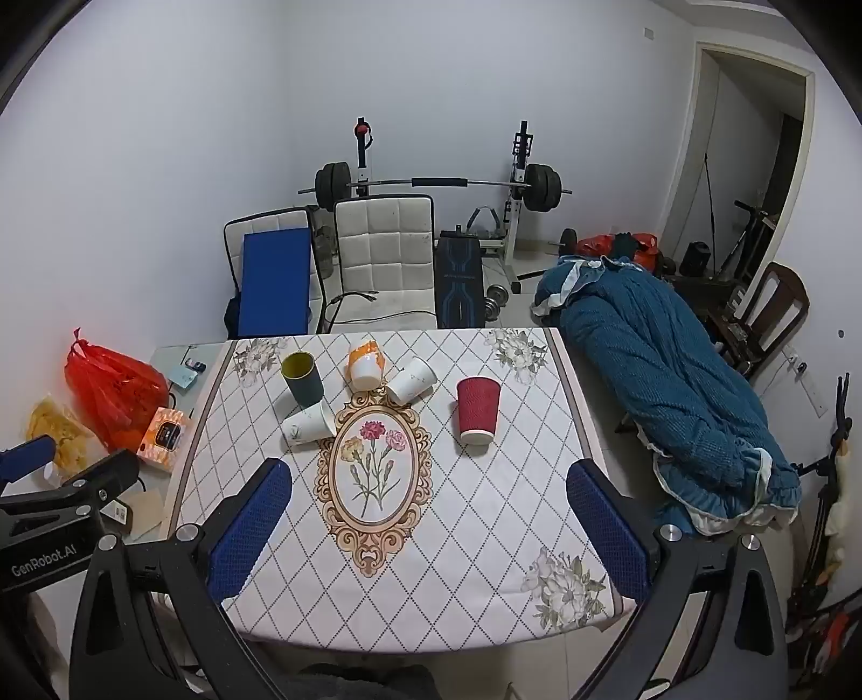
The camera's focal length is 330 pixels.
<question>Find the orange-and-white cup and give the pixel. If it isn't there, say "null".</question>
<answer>(367, 366)</answer>
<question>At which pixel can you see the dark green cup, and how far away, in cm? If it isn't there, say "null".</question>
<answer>(304, 378), 59.7 cm</answer>
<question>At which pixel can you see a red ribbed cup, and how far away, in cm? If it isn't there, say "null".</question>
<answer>(477, 409), 59.2 cm</answer>
